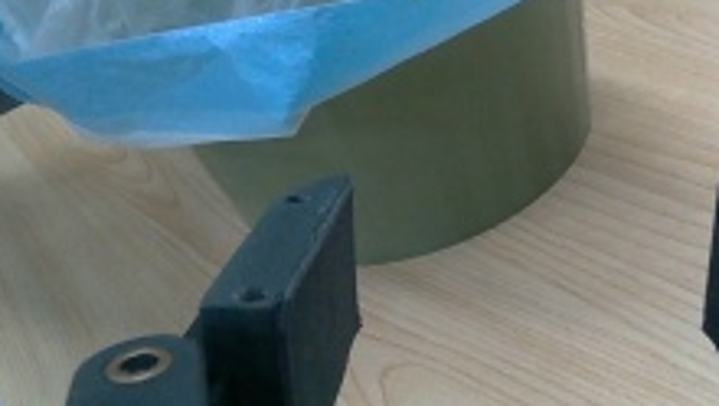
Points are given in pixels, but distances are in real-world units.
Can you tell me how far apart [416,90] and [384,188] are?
0.04 meters

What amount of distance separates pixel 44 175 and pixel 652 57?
13.47 inches

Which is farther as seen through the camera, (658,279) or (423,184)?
(423,184)

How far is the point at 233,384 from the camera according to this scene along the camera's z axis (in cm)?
7.5

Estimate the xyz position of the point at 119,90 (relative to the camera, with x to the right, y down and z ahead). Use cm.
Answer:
(-6.5, -3.1, 20.7)

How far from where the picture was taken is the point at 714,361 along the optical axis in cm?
18.2

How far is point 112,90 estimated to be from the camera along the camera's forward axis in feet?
0.68

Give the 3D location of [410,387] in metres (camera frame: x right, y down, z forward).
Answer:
(0.016, 0.056, 0.215)

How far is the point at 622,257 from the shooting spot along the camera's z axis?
0.22 meters

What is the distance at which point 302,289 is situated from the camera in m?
0.08

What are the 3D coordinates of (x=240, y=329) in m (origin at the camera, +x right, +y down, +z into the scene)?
(-0.012, 0.013, 0.074)

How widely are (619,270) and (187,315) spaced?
16.1cm

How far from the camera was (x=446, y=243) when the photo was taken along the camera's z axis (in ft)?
0.85

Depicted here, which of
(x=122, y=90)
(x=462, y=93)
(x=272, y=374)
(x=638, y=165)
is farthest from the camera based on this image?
(x=638, y=165)

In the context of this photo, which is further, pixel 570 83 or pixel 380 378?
pixel 570 83

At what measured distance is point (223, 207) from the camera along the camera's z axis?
33.9 centimetres

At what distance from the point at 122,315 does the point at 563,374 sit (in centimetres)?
18.1

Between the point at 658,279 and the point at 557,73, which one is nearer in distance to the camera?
the point at 658,279

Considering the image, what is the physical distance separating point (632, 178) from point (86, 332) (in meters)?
0.22

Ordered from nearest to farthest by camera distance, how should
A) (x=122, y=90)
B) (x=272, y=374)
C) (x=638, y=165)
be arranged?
(x=272, y=374), (x=122, y=90), (x=638, y=165)

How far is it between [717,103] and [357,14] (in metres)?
0.17

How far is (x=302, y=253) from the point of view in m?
0.08

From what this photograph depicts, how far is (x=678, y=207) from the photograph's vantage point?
232 mm
